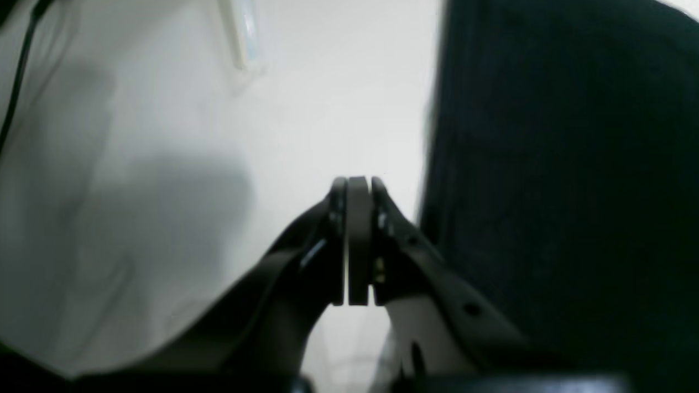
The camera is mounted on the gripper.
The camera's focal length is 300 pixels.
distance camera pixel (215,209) 0.20 metres, roughly.
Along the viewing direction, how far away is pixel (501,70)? 0.20 metres.
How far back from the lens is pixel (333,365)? About 0.19 metres.
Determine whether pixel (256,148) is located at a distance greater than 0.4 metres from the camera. no
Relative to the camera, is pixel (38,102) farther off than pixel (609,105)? yes
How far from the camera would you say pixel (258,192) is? Maybe 0.20 metres.
